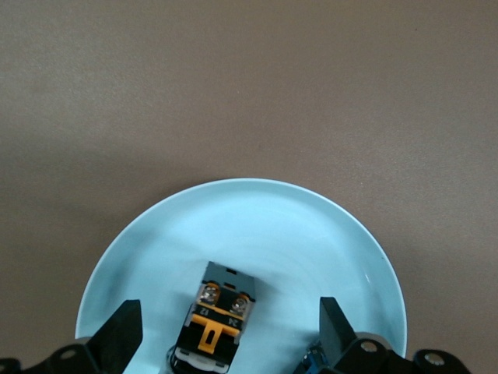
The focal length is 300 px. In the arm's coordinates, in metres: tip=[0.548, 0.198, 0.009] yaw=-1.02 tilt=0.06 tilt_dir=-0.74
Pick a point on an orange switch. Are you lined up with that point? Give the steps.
Orange switch: at (217, 324)
Where the gripper would land: (232, 304)
Offset right in the picture ≈ -0.007 m
Offset up in the picture ≈ -0.004 m
Picture right, in the arm's axes = (cos(yaw), sin(yaw)) = (cos(-1.02), sin(-1.02)) = (0.523, -0.852)
Picture up, in the arm's axes = (-sin(yaw), cos(yaw)) = (0.852, 0.523)
Move = offset right × picture right + offset up × picture up = -0.007 × (0.523, -0.852) + (-0.004) × (0.852, 0.523) = (-0.007, 0.004) m
Goal = tip + move = (0.548, 0.198) + (-0.007, 0.004) = (0.541, 0.202) m
Length of the move = √((-0.007)² + 0.004²) = 0.008 m
Lined up (within 0.02 m)? 0.008 < 0.02, so yes
